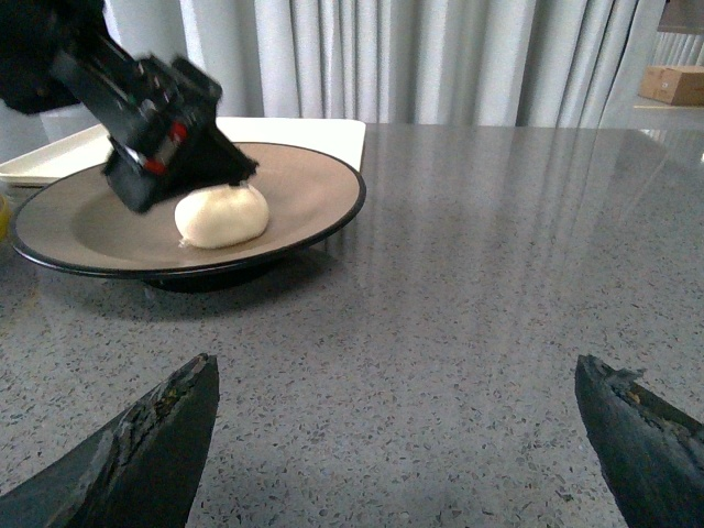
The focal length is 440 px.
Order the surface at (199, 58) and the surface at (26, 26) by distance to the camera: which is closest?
surface at (26, 26)

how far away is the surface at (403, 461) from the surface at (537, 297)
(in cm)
15.3

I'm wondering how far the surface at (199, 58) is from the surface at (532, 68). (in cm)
50.4

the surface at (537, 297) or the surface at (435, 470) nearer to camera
surface at (435, 470)

